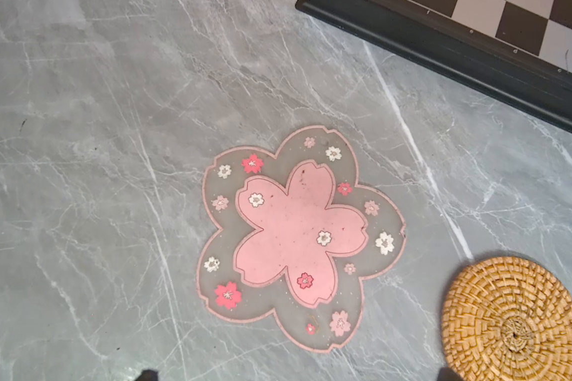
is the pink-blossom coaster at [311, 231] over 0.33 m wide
no
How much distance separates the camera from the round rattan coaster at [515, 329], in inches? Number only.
9.3
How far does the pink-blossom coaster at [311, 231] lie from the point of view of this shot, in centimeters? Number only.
24.8
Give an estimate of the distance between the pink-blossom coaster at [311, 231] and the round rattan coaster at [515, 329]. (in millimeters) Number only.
157
